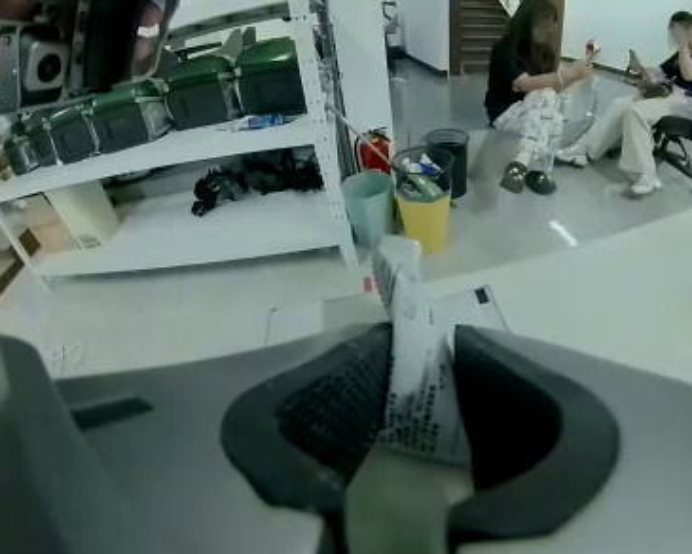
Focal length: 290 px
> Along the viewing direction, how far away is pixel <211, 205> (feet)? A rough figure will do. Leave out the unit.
5
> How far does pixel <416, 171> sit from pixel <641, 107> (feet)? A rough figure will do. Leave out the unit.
5
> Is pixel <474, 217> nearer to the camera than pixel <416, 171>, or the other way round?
pixel <416, 171>
